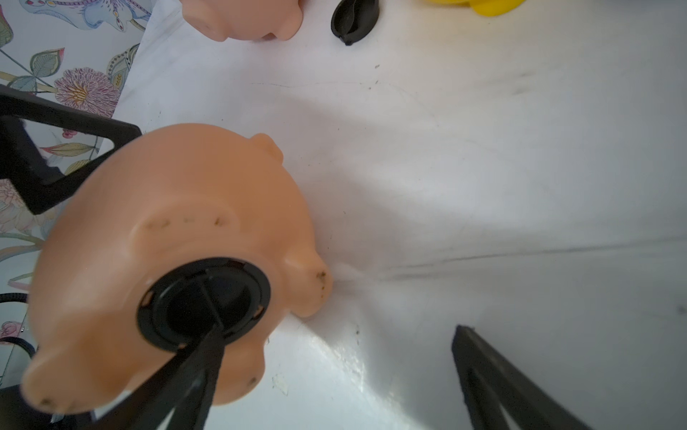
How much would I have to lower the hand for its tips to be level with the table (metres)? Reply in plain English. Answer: The drop is 0.033 metres.
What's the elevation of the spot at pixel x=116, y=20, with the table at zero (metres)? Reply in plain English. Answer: It's 0.024 metres up.
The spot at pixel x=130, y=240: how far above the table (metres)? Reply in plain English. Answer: Its height is 0.096 metres.
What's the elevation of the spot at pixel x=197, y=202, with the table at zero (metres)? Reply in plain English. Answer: It's 0.086 metres up.
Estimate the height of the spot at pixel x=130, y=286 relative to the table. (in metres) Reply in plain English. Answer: Its height is 0.092 metres.
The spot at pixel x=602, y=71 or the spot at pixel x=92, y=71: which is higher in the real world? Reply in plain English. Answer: The spot at pixel x=92, y=71 is higher.
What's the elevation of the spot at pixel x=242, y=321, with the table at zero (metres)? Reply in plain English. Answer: It's 0.055 metres up.
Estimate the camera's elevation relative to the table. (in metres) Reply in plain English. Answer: It's 0.124 metres up.
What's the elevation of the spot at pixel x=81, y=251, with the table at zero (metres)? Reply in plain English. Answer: It's 0.102 metres up.
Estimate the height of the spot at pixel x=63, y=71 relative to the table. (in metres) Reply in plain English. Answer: It's 0.062 metres up.
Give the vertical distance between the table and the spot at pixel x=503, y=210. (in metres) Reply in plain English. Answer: It's 0.000 metres up.
